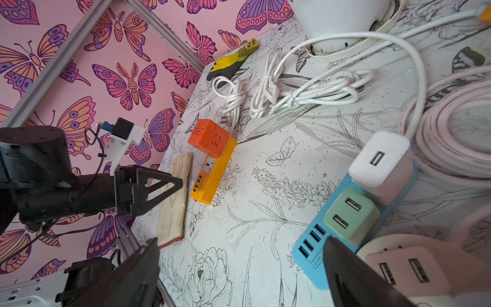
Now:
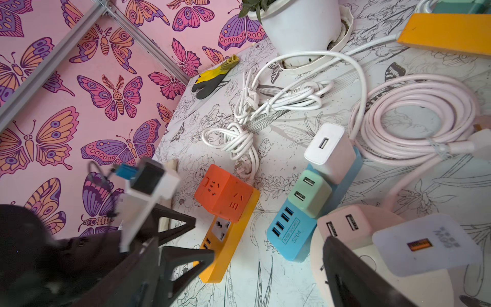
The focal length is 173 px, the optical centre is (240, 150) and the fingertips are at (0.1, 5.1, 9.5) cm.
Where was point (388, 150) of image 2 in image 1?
[457, 165]
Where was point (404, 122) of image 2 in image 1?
[481, 129]
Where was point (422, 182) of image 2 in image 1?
out of view
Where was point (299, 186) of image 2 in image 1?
[340, 208]
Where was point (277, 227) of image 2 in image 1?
[304, 246]
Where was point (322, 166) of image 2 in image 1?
[374, 188]
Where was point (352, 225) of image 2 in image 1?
[419, 274]
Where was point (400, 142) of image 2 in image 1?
[478, 157]
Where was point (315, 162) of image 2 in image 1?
[366, 183]
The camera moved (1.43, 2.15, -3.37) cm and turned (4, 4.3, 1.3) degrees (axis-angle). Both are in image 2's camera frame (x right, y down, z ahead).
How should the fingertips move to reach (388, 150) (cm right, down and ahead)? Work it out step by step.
Same point in image 1: (457, 165)
Lens distortion: small
Without the rotation = (457, 165) rotated by (-4, -4.3, -1.3) degrees = (428, 171)
Parallax in x = 428 - 388 = 40 px
Pixels from centre = 428 - 240 = 188 px
Depth = (focal length * move right - pixels from centre * move ahead) / parallax = (173 * 1.43 - 188 * (-3.37)) / 40 = (247.39 - (-633.56)) / 40 = 880.95 / 40 = 22.0 cm
Right of the camera = (x - centre x) * depth / focal length = (388 - 240) * 22.0 / 173 = 18.8 cm
Down from the camera = (y - centre y) * depth / focal length = (150 - 150) * 22.0 / 173 = 0.0 cm
From the fingertips = (right, down, depth) - fingertips = (18.8, 0.0, 22.0) - (0.1, 5.1, 9.5) = (18.7, -5.1, 12.5) cm
Between the fingers? no
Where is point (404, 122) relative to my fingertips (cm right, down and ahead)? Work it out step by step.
Same point in image 1: (481, 129)
Lens distortion: small
Without the rotation = (481, 129) rotated by (-4, -4.3, -1.3) degrees = (445, 138)
Parallax in x = 445 - 404 = 41 px
Pixels from centre = 445 - 240 = 205 px
Depth = (focal length * move right - pixels from centre * move ahead) / parallax = (173 * 1.43 - 205 * (-3.37)) / 41 = (247.39 - (-690.85)) / 41 = 938.24 / 41 = 22.9 cm
Right of the camera ~ 21.8 cm
Down from the camera ~ -3.4 cm
From the fingertips = (right, down, depth) - fingertips = (21.8, -3.4, 22.9) - (0.1, 5.1, 9.5) = (21.7, -8.5, 13.4) cm
Between the fingers? no
